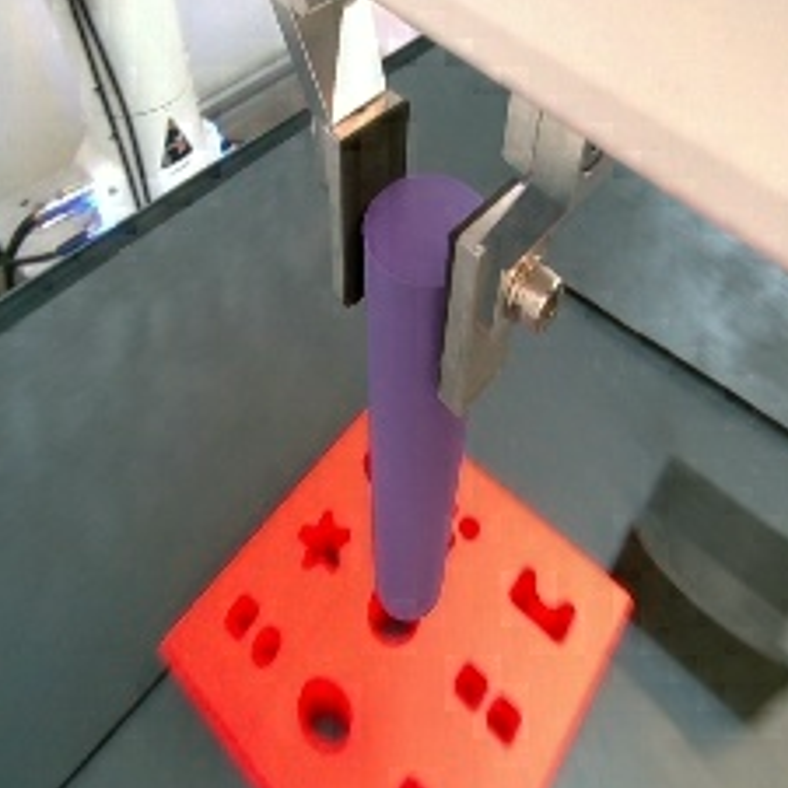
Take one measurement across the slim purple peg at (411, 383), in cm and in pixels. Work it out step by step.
Physical size ≈ 14.6 cm
Endpoints: (397, 618), (424, 177)
Size in the image = √((424 - 397)² + (618 - 177)²) = 442 px
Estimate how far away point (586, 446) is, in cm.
50.7
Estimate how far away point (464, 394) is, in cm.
12.6
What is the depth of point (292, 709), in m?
0.34
